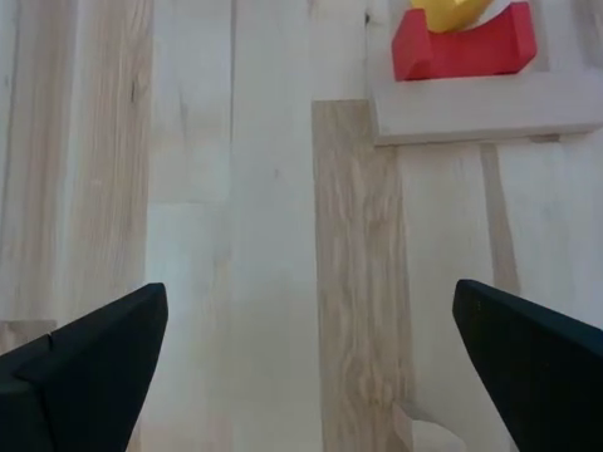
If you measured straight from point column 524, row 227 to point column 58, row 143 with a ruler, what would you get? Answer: Approximately 25 cm
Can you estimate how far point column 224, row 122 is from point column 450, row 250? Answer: Approximately 14 cm
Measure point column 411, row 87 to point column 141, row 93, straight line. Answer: Approximately 14 cm
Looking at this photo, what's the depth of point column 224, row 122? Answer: Approximately 22 cm
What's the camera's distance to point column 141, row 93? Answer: Approximately 22 cm
